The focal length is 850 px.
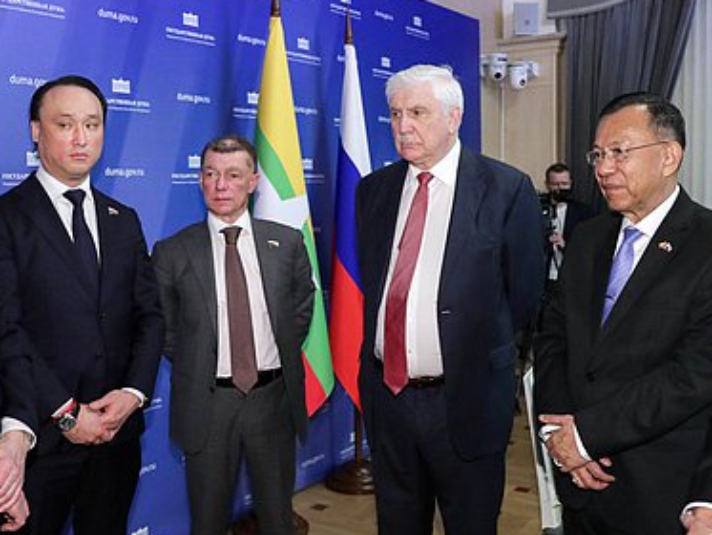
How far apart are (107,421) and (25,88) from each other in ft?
4.13

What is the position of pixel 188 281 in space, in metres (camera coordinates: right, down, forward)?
(-0.54, 0.05, 2.68)

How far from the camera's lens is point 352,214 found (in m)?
3.95

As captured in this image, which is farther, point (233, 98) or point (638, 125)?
point (233, 98)

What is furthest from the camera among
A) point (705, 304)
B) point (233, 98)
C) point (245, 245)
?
point (233, 98)

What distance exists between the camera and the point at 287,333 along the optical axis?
2.77m

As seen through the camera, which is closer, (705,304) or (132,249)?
(705,304)

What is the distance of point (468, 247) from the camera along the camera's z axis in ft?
7.62

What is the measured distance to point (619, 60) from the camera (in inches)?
246

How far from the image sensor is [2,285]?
2084 mm

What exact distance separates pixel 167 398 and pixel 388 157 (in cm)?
217

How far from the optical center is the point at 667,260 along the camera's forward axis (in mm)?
1965

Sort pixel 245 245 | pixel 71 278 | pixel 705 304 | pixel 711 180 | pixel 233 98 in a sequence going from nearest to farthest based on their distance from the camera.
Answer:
pixel 705 304 < pixel 71 278 < pixel 245 245 < pixel 233 98 < pixel 711 180

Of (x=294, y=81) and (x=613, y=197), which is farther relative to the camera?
(x=294, y=81)

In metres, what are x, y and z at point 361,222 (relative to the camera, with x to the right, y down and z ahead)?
(0.02, -0.14, 2.60)

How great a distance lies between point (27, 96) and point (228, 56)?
1100mm

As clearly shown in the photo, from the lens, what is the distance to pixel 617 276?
2.08m

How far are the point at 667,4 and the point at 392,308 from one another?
4.67 metres

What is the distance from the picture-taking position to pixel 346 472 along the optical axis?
441 centimetres

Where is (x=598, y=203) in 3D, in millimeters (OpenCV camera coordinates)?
(1761, -464, 6304)

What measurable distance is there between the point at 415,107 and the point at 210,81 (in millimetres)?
1553

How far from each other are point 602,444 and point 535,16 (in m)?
5.16

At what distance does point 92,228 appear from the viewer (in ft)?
7.86
